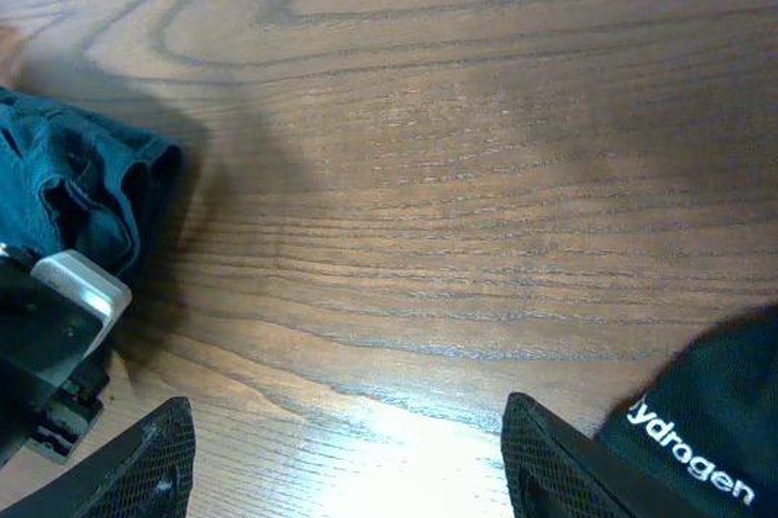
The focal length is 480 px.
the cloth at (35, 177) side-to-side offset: Left by 17.0 centimetres
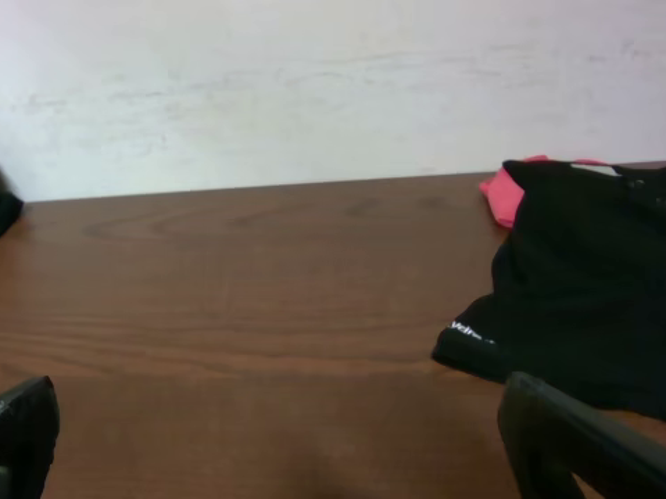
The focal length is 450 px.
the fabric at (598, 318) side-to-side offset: Right by 23.0 centimetres
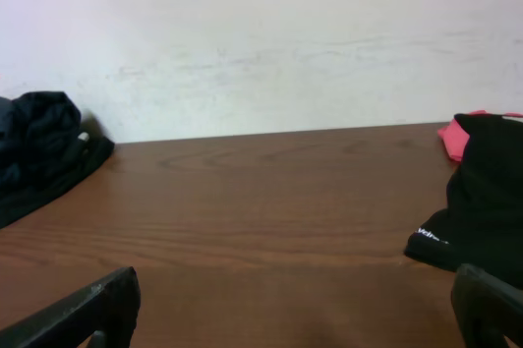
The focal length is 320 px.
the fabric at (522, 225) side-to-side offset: Right by 23.0 centimetres
